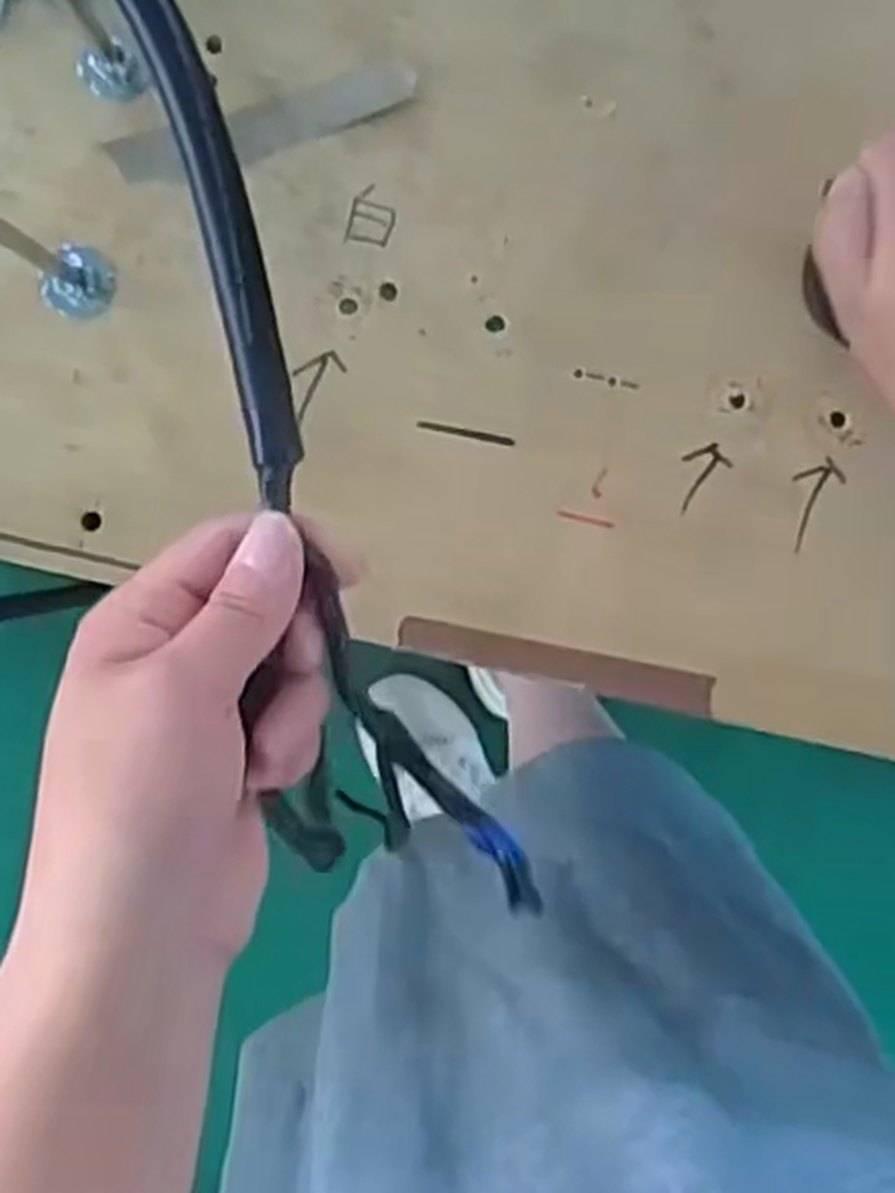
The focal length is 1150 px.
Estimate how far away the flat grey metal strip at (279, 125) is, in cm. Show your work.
Opposite edges: (117, 169), (418, 82)
True size ≈ 11.4 cm
Size in pixels = √((418 − 117)² + (169 − 82)²) = 313 px
Distance = focal length × true size ÷ size in pixels = 1150 × 11.4 ÷ 313 = 41.9 cm
